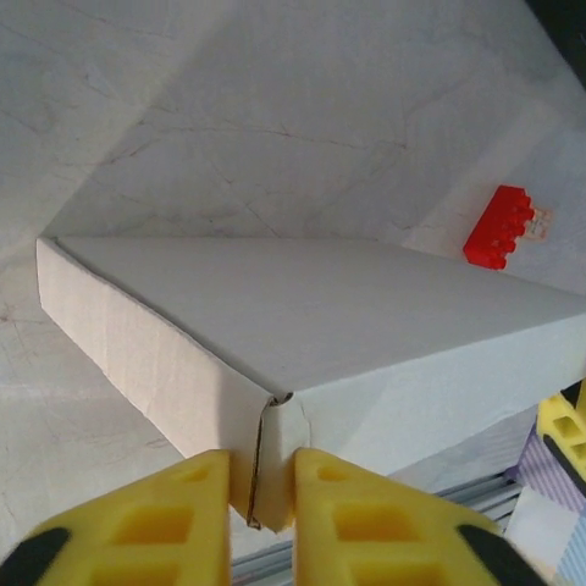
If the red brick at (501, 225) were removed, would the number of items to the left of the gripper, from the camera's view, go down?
no
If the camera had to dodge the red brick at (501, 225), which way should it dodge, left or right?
left
